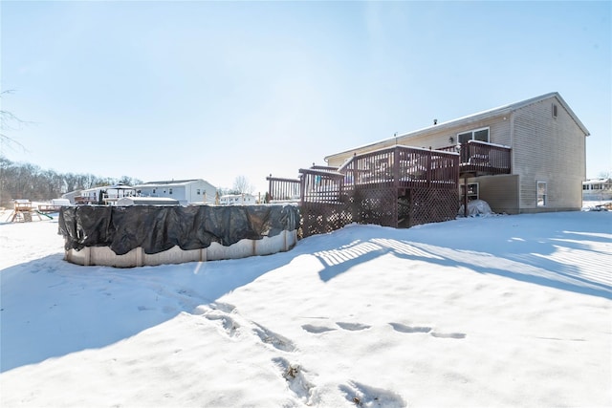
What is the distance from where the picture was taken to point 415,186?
25.8 ft

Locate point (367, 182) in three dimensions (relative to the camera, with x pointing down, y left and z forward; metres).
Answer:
(-0.68, -1.98, 8.41)

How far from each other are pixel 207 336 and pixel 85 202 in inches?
1140

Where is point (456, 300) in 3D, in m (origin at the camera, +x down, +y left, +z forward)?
(1.04, -1.62, 2.82)

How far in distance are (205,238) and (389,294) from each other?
3704mm

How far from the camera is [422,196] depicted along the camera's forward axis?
805 centimetres

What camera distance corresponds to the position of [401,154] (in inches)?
304

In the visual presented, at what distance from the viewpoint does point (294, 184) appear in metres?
11.7

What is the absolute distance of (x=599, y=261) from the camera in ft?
13.0

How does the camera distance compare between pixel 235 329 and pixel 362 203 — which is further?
pixel 362 203

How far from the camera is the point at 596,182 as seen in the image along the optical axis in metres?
38.8

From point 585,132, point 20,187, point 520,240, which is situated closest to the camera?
point 520,240

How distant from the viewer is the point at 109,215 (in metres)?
4.89

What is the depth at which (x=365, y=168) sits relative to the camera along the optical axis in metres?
8.68

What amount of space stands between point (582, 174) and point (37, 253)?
80.5ft

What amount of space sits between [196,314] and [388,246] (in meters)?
3.87

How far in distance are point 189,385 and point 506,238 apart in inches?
257

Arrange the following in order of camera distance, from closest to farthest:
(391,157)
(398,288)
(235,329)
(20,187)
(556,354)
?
(556,354)
(235,329)
(398,288)
(391,157)
(20,187)

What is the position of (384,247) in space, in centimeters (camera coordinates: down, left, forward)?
(89, -160, 530)

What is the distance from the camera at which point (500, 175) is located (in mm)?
11547

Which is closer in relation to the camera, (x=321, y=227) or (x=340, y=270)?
(x=340, y=270)

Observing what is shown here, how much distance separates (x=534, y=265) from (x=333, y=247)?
3.43 meters

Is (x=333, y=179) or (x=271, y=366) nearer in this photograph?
(x=271, y=366)
